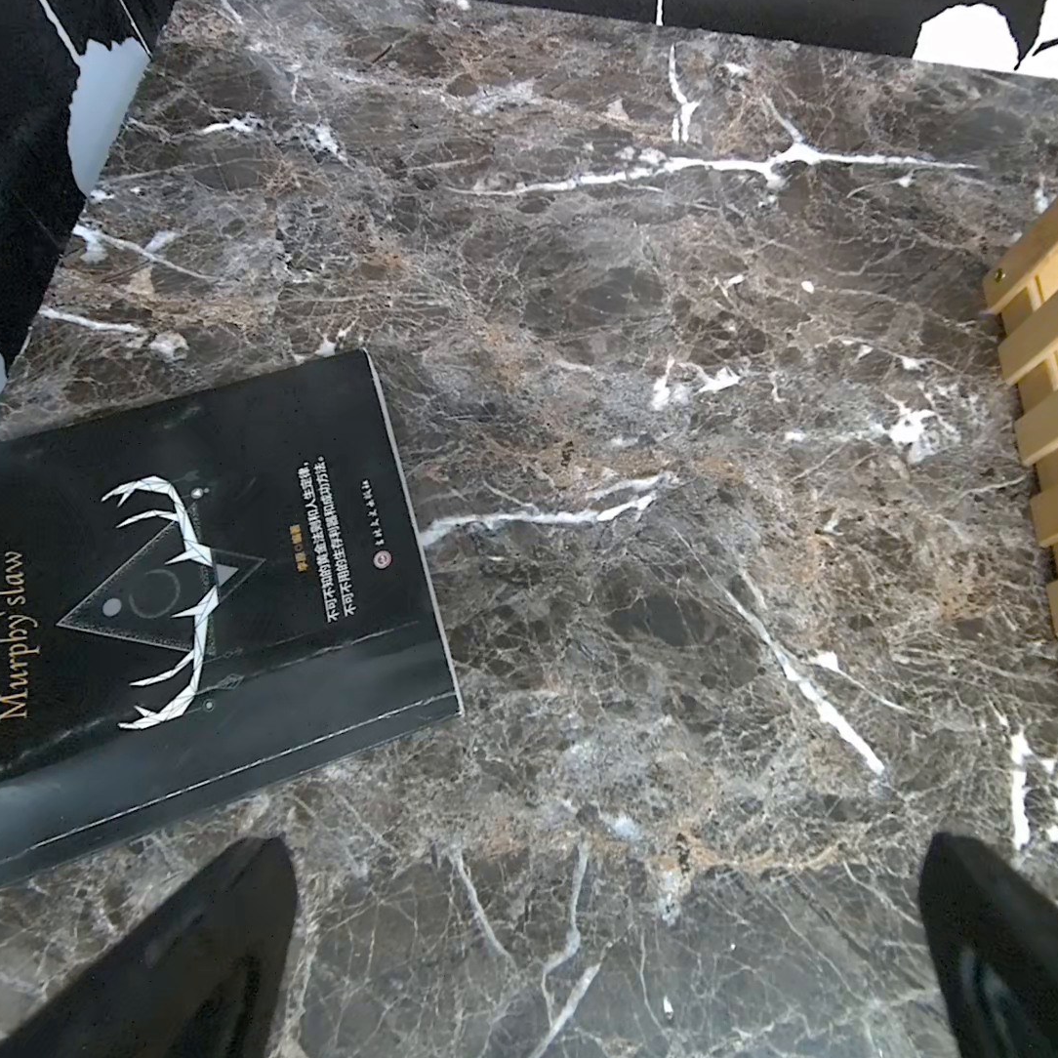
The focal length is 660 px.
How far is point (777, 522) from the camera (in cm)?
28.3
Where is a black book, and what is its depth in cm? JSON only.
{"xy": [108, 619], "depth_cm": 23.3}
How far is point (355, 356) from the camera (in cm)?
27.4
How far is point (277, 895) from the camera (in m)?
0.091
